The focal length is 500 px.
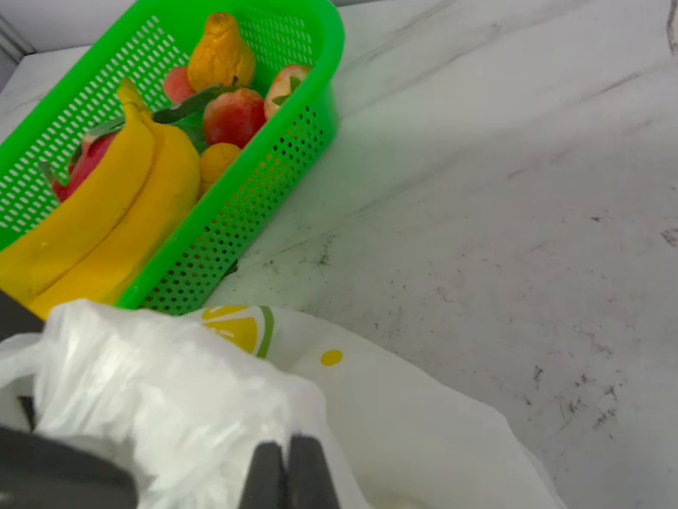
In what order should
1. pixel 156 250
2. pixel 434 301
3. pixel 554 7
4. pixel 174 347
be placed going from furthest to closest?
pixel 554 7 > pixel 434 301 > pixel 156 250 > pixel 174 347

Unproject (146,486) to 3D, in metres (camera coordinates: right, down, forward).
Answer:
(-0.046, 0.051, 0.123)

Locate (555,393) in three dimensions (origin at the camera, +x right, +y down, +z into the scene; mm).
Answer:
(115, 68, 302)

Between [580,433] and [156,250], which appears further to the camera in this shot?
[156,250]

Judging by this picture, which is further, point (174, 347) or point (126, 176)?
point (126, 176)

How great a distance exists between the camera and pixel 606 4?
15.22 inches

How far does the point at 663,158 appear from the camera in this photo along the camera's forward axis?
330 millimetres

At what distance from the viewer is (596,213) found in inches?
13.03

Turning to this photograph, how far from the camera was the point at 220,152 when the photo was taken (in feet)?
1.216

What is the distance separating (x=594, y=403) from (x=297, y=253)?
20.6cm

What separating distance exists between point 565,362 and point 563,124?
0.153 metres

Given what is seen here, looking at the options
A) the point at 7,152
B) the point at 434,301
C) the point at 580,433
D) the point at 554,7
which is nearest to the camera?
the point at 580,433

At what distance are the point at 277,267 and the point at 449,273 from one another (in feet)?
0.423

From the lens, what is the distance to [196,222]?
0.314 metres

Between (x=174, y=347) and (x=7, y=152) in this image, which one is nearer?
(x=174, y=347)

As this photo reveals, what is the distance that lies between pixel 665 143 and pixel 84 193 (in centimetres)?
37.2

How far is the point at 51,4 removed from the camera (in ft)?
2.071

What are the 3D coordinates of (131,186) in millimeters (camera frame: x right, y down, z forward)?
(-142, -43, 325)

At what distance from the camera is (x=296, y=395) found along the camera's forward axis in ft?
0.380

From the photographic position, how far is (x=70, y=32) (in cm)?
67.8

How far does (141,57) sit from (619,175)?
16.59 inches

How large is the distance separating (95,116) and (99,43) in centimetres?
6.7

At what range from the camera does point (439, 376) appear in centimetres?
32.5
